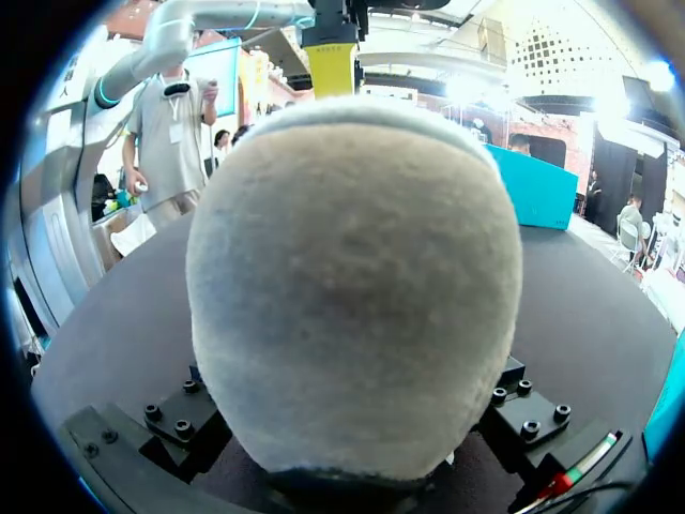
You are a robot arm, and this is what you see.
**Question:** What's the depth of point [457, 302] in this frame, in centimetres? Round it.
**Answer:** 4 cm

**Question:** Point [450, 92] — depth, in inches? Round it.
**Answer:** 163 in

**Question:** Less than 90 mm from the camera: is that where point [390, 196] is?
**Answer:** Yes

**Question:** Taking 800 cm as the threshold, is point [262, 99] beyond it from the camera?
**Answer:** No

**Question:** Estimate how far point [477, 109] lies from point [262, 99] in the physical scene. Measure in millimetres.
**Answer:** 5120 mm

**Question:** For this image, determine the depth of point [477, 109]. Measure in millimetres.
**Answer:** 4133 mm

